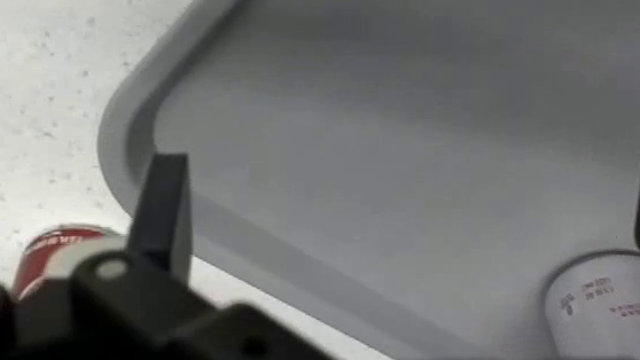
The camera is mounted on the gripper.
The point at (568, 29) is how far from the camera, in mm? No need to be exact. Leave out the unit.

308

How far away from the viewer does the point at (158, 329) sit, in mm? No need to be exact. Leave out the unit.

100

How distant is the point at (502, 30) from the point at (161, 17), in mm? No need to be exact. Leave out the unit.

125

Is the point at (502, 30) farther from the camera than the point at (509, 351), or is it the other way around?

point at (509, 351)

Tell me how far into the scene the point at (18, 352) sits, measured from the camera. Measure in mm. No need to be exact. Leave out the unit.

108

How far is the point at (73, 217) from me, looking through this camera, in mm? No need to be exact. Leave out the unit.

371

Where along the depth axis is the point at (161, 17), counting from the camera, in mm? No need to be exact. Leave out the unit.

302

Give the 3D distance separating the point at (509, 351) and the point at (18, 352). Measure in mm. No need to be exact. Leave out the unit.

364

